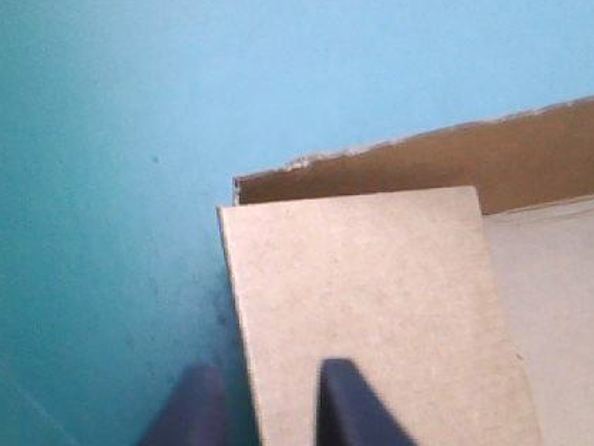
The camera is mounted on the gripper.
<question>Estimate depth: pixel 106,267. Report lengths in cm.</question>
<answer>31.3</answer>
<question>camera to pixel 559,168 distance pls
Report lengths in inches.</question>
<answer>10.8</answer>
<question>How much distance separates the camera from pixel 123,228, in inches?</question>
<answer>12.5</answer>
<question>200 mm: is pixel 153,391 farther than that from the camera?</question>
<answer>Yes.</answer>
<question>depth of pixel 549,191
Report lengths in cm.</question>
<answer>30.8</answer>
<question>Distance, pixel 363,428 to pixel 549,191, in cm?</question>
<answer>24.0</answer>
